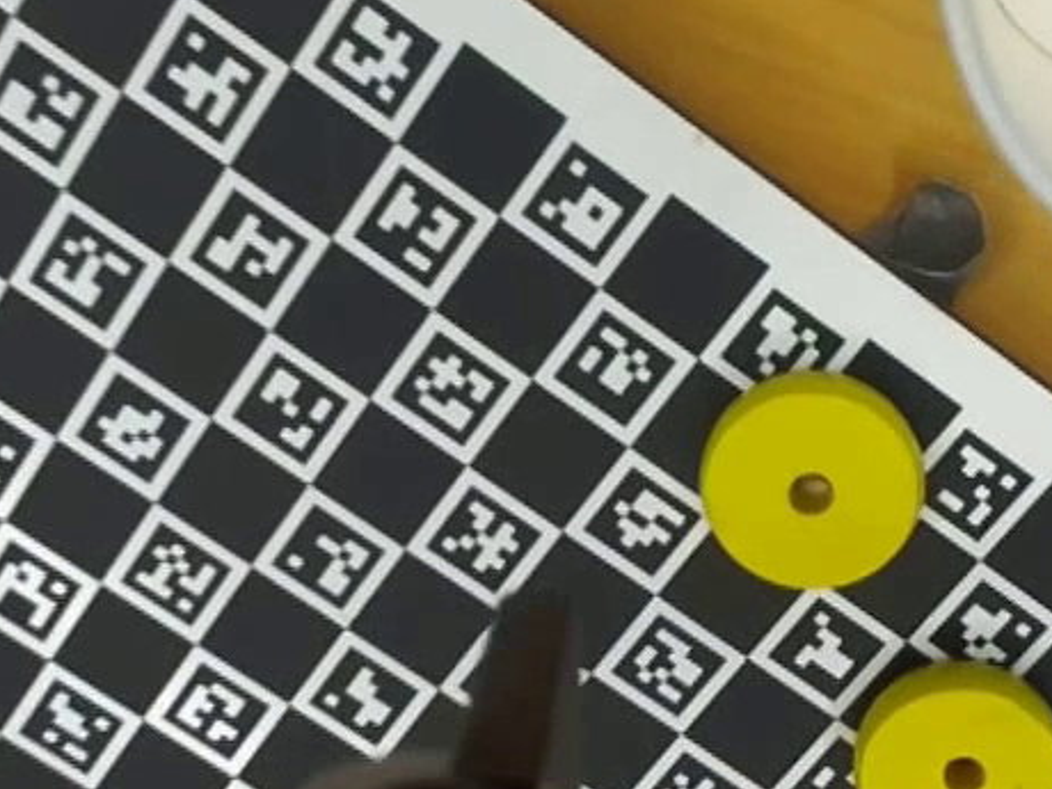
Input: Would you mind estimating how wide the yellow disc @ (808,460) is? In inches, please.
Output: 1.4 inches.
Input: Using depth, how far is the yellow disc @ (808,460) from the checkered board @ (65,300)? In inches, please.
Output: 5.0 inches.
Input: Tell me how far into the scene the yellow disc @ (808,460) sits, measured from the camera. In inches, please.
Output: 10.7 inches.
